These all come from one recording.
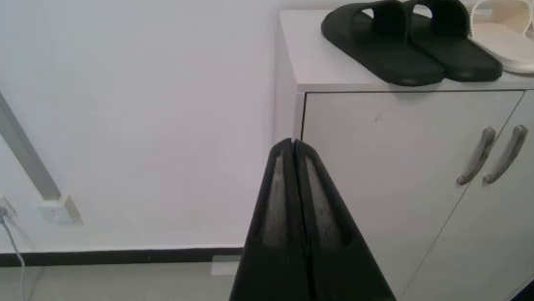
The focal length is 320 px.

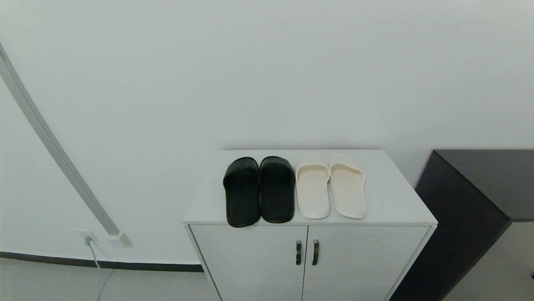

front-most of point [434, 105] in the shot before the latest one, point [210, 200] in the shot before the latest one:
Point [434, 105] in the shot before the latest one.
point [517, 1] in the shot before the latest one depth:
387 mm.
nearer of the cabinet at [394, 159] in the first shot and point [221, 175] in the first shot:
The cabinet at [394, 159] in the first shot.
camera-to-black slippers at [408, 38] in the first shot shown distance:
378 mm.
